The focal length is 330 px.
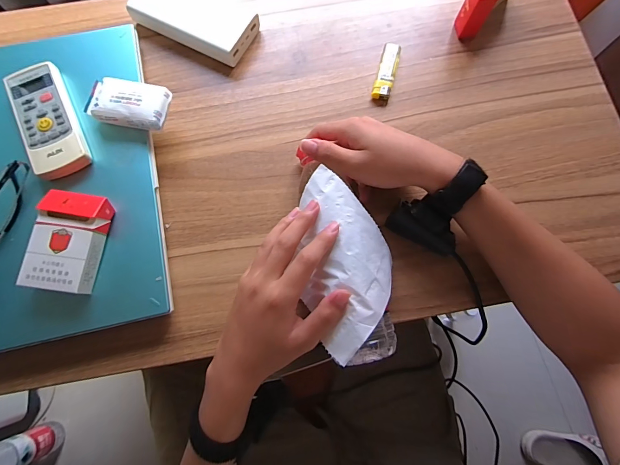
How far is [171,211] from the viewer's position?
38.0cm

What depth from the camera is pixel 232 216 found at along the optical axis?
0.378m

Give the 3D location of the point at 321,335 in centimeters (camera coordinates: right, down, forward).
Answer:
(1.0, 9.0, 28.7)

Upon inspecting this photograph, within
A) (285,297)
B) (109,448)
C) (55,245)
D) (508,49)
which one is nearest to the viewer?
(285,297)

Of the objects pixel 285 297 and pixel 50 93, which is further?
pixel 50 93

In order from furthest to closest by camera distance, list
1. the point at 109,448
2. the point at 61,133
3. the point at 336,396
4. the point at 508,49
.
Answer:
the point at 109,448
the point at 336,396
the point at 508,49
the point at 61,133

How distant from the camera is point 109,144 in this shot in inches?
14.60

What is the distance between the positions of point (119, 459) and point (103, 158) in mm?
1125

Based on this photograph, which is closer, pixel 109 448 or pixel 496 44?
pixel 496 44

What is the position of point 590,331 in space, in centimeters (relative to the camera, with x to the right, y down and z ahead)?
(24.9, 8.7, 29.4)

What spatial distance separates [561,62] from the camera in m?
0.423

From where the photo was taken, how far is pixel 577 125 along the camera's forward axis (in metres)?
0.403

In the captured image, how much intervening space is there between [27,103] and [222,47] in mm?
223

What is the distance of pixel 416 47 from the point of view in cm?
43.0

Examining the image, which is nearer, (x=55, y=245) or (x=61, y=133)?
(x=55, y=245)

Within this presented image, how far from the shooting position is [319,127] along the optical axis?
349 mm

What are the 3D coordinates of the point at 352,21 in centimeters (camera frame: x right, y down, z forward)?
(5.6, -27.9, 43.8)

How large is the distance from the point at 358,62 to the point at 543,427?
1.130 meters

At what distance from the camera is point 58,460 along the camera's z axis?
0.997 meters

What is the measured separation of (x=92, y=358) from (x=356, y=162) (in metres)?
0.338

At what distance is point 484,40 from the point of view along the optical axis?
42.6 centimetres

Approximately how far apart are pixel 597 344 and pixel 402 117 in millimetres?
300

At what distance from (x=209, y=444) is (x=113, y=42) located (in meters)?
0.467
